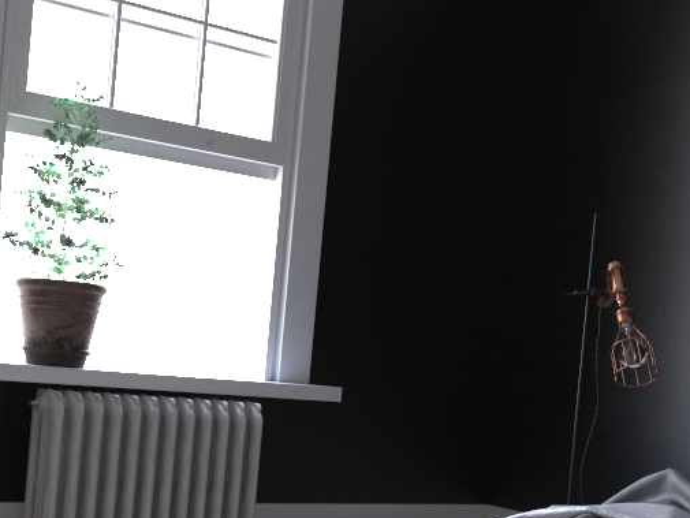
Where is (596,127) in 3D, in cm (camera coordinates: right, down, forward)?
(126, -65, 639)

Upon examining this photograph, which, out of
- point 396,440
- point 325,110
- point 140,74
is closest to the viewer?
point 140,74

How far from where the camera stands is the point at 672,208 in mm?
5966

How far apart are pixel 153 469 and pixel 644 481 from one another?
2.17 metres

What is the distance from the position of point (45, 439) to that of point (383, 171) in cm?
233

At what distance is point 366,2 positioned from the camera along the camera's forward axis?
20.0ft

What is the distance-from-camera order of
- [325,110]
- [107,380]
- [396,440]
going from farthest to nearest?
1. [396,440]
2. [325,110]
3. [107,380]

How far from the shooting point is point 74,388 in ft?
16.6

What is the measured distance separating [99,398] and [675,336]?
2.76 metres

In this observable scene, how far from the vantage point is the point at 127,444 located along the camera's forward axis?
481cm

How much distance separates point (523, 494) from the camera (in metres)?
6.42

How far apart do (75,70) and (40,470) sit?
5.41ft

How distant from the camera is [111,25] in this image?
5114mm

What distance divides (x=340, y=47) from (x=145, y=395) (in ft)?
6.73

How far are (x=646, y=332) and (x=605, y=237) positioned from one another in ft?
1.81

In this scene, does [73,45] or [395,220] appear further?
[395,220]

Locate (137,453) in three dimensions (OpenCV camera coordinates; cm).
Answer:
(-84, 78, 481)

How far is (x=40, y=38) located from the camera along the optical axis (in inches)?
193

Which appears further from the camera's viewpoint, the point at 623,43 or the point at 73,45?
the point at 623,43

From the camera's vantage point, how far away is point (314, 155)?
18.7 ft

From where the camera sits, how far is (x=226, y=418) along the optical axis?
200 inches

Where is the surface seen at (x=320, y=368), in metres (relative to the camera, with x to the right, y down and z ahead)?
(-0.12, 0.53, 5.90)
